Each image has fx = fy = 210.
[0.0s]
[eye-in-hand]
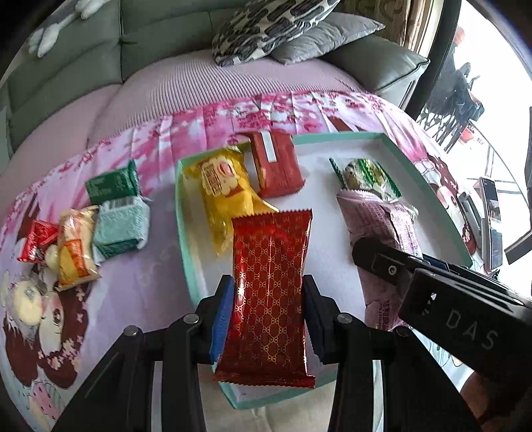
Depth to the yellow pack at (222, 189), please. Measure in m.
0.154
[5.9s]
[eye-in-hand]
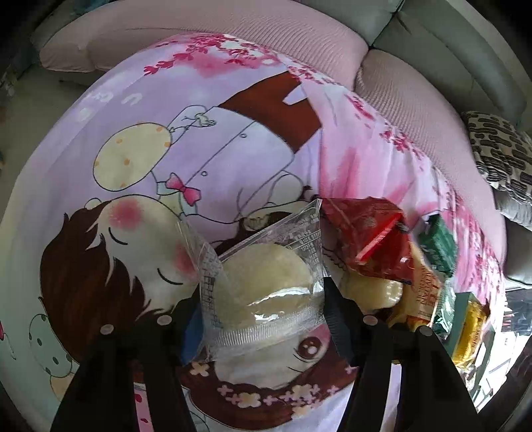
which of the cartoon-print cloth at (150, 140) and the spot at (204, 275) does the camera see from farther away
cartoon-print cloth at (150, 140)
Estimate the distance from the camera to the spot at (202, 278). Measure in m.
0.095
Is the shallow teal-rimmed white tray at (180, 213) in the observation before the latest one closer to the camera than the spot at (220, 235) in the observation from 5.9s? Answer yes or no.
No
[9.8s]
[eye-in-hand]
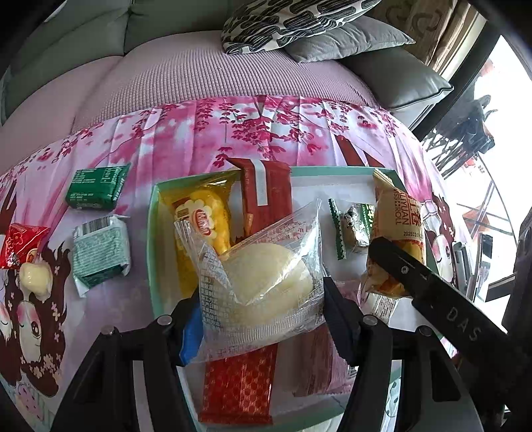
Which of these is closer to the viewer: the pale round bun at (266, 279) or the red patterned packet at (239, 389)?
pale round bun
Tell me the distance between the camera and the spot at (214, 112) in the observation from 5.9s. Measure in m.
0.148
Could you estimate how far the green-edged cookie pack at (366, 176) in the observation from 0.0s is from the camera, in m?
0.207
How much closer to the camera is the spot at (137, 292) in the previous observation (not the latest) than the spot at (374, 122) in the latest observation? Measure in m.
0.211
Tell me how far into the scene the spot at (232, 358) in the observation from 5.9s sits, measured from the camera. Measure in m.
0.119
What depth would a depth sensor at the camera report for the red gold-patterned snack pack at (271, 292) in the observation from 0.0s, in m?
0.115
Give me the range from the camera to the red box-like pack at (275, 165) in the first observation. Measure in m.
0.190
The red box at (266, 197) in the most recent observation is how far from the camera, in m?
0.164
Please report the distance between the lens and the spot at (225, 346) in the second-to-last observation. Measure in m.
0.094
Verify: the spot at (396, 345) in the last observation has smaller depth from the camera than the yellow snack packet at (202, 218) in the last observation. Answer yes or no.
Yes
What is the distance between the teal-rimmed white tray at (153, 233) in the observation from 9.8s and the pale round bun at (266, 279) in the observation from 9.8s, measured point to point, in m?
0.108
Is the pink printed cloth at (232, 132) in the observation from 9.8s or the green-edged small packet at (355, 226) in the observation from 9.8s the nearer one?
green-edged small packet
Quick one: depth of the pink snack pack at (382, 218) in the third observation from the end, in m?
0.109
